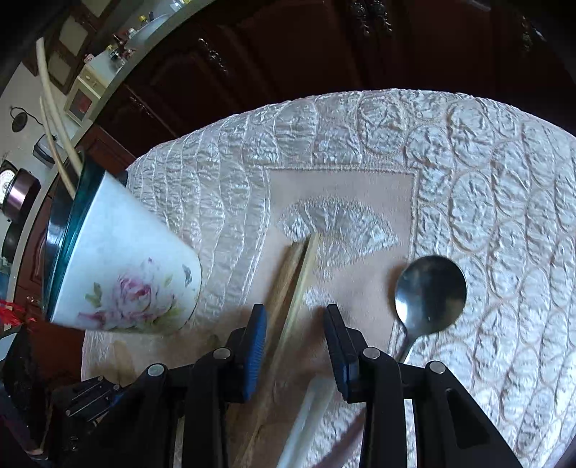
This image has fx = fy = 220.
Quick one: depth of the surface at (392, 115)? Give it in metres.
Roughly 0.130 metres.
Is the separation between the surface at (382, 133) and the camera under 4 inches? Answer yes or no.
No
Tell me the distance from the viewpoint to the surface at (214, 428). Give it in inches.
Somewhere near 1.7 inches.
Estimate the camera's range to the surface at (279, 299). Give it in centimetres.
14.6 centimetres from the camera.
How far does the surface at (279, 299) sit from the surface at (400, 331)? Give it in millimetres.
About 80 millimetres apart.
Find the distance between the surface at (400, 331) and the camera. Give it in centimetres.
I'd estimate 11.5 centimetres.
